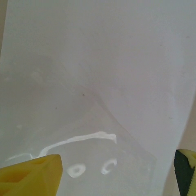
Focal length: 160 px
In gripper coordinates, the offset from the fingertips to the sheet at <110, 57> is 0.8cm left, 4.0cm up and 8.6cm forward.
